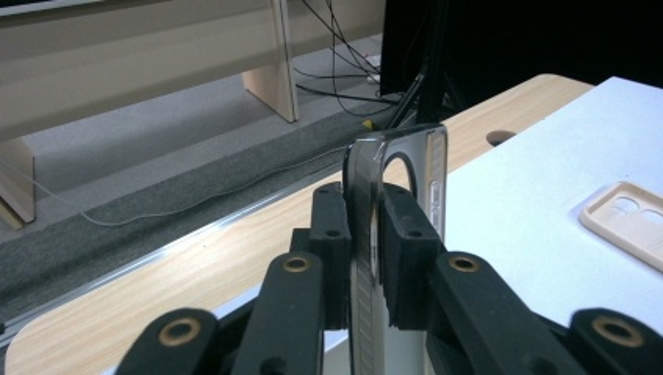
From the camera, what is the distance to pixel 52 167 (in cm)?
157.0

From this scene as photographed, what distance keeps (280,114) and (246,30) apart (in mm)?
514

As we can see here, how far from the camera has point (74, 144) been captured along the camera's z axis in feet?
5.62

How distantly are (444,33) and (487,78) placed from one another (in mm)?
237

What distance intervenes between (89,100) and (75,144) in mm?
646

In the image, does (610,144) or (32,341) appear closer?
(32,341)

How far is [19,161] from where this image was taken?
1.45 metres

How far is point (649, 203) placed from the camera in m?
0.32

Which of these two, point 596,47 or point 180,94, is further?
point 180,94

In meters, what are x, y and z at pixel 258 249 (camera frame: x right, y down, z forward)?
(-0.070, 0.060, 0.330)

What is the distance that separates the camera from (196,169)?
4.977 ft

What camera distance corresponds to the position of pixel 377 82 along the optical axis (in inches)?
74.12

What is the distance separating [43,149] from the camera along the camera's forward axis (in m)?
1.69

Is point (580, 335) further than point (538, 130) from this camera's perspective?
No

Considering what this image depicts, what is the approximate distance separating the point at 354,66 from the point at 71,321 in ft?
6.90

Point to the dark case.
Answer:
(399, 166)

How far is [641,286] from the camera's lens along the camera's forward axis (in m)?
0.26

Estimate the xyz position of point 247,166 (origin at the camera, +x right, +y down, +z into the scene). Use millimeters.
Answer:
(-373, -97, 1520)
